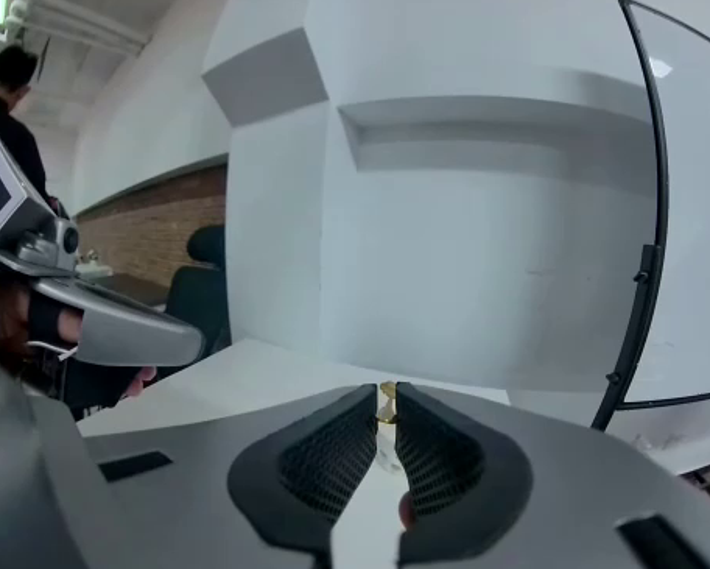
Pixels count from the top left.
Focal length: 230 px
Query: Depth check: is pixel (411, 367) in front of pixel (449, 220) from the camera's point of view? (yes/no)
Result: No
Query: Guess how far pixel (428, 184) is from the lens. Use centimetres. Round it.
Result: 63
Query: Please verify whether the lens is less than 40cm from pixel (369, 209). (yes/no)
Result: No
Query: What's the 3D distance pixel (411, 367) to pixel (592, 309) (centimetres)? Round it.
Result: 60
